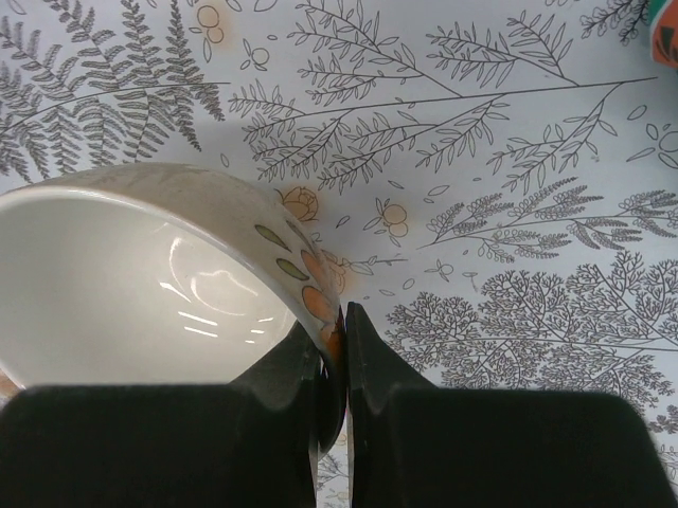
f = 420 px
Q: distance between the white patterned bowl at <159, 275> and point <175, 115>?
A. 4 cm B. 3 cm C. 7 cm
C
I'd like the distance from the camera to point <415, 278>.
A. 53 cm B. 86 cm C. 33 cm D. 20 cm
D
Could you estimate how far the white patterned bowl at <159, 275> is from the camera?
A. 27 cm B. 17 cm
B
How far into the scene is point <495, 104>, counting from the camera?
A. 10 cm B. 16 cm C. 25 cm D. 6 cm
B
